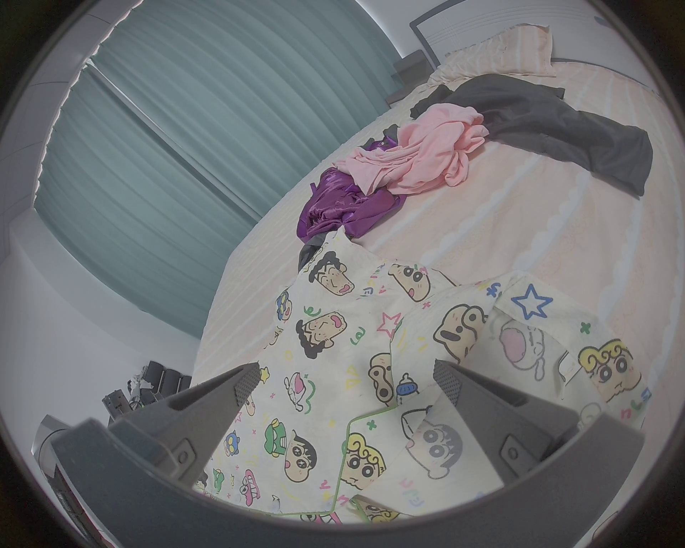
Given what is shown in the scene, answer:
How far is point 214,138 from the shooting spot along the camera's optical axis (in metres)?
0.91

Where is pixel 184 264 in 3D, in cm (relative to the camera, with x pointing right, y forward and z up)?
(-138.7, 132.7, 8.5)

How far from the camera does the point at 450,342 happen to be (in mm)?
113

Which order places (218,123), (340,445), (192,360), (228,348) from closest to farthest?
(340,445)
(228,348)
(218,123)
(192,360)

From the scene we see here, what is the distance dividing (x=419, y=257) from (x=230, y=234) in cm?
154.2

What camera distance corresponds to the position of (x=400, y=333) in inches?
5.87

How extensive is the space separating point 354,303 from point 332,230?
0.493 ft

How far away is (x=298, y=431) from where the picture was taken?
149mm

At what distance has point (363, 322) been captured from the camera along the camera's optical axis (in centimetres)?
17.5

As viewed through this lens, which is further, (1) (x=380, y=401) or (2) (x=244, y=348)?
(2) (x=244, y=348)

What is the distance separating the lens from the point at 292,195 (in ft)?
2.91

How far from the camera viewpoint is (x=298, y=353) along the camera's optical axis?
0.20 meters

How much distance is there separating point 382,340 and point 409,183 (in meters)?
0.22

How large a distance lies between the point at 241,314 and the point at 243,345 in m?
0.12

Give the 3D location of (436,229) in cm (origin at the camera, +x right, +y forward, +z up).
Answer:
(11.2, 20.1, 5.3)

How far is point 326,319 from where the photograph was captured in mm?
195

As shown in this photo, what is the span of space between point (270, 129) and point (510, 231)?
1440 millimetres

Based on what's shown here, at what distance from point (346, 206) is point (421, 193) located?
0.385 ft

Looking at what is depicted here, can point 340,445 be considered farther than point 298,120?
No

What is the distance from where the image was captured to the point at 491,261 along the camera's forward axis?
14.0cm

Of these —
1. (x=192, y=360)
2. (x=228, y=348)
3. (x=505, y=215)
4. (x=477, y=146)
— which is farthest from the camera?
(x=192, y=360)

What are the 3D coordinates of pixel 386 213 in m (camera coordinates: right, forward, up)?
(0.070, 0.280, 0.096)

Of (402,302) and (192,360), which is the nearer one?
(402,302)
